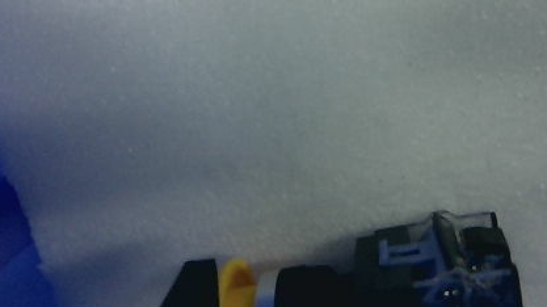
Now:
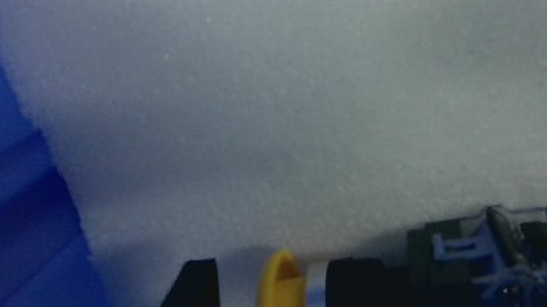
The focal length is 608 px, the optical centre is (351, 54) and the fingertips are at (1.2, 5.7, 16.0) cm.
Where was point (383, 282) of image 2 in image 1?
[333, 288]
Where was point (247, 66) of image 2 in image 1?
[191, 78]
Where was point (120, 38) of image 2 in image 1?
[66, 51]
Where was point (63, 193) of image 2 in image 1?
[14, 203]
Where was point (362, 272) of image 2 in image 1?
[313, 278]
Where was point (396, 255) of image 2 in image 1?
[341, 262]
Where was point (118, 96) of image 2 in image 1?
[66, 107]
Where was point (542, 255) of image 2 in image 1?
[482, 258]
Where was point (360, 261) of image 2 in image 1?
[311, 268]
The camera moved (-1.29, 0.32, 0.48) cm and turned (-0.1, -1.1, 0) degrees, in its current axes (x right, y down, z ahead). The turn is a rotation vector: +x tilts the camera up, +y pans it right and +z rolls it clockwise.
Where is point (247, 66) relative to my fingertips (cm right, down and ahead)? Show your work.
In image 1: (191, 78)
Lens distortion: small
With the camera's turn undone = (191, 78) rotated by (0.1, 1.1, 0) degrees = (203, 77)
Parallax in x = 203 - 247 = -44 px
Pixels from centre = 203 - 351 = -148 px
Depth = (focal length * move right - pixels from centre * move ahead) / parallax = (608 * (-1.29) - (-148) * 0.48) / (-44) = (-784.32 - (-71.04)) / (-44) = -713.28 / (-44) = 16.2 cm
Right of the camera = (x - centre x) * depth / focal length = (247 - 351) * 16.2 / 608 = -2.8 cm
Down from the camera = (y - centre y) * depth / focal length = (66 - 54) * 16.2 / 608 = 0.3 cm
Offset = (right, down, depth) - fingertips = (-2.8, 0.3, 16.2) - (1.2, 5.7, 16.0) = (-4.0, -5.4, 0.2) cm
Between the fingers? no
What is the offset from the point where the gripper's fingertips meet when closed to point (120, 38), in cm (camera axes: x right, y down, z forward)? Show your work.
In image 1: (66, 51)
Lens distortion: small
With the camera's turn undone = (66, 51) rotated by (0.1, 1.1, 0) degrees = (80, 50)
Parallax in x = 80 - 120 = -40 px
Pixels from centre = 80 - 351 = -271 px
Depth = (focal length * move right - pixels from centre * move ahead) / parallax = (608 * (-1.29) - (-271) * 0.48) / (-40) = (-784.32 - (-130.08)) / (-40) = -654.24 / (-40) = 16.4 cm
Right of the camera = (x - centre x) * depth / focal length = (120 - 351) * 16.4 / 608 = -6.2 cm
Down from the camera = (y - centre y) * depth / focal length = (38 - 54) * 16.4 / 608 = -0.4 cm
Offset = (right, down, depth) - fingertips = (-6.2, -0.4, 16.4) - (1.2, 5.7, 16.0) = (-7.4, -6.1, 0.4) cm
Between the fingers? no
